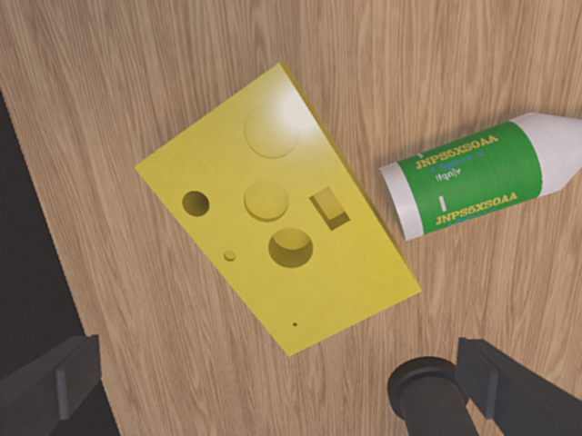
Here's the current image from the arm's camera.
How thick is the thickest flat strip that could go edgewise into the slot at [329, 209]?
2 cm
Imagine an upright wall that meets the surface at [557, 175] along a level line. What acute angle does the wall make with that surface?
74°
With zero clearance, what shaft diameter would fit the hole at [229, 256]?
1 cm
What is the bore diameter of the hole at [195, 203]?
2 cm
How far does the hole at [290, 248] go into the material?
3 cm
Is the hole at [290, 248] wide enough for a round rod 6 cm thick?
no
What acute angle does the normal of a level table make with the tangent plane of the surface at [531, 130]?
34°
